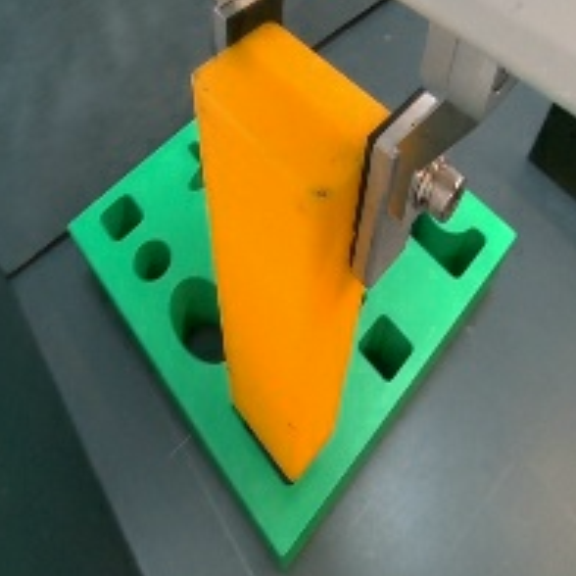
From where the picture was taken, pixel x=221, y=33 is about 13 cm away.
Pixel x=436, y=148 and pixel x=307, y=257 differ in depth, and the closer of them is pixel x=436, y=148.
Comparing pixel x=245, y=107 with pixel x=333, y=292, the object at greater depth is pixel x=333, y=292.
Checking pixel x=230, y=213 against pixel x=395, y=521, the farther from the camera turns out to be pixel x=395, y=521.
